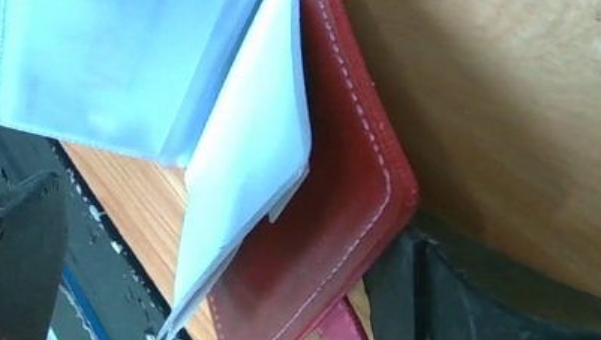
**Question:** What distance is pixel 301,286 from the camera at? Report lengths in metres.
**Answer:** 0.138 m

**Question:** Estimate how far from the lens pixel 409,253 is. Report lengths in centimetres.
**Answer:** 10.3 cm

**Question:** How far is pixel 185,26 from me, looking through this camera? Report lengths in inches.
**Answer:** 5.8 in

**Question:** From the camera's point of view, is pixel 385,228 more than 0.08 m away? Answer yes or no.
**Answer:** Yes

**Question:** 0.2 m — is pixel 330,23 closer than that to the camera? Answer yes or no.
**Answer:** Yes

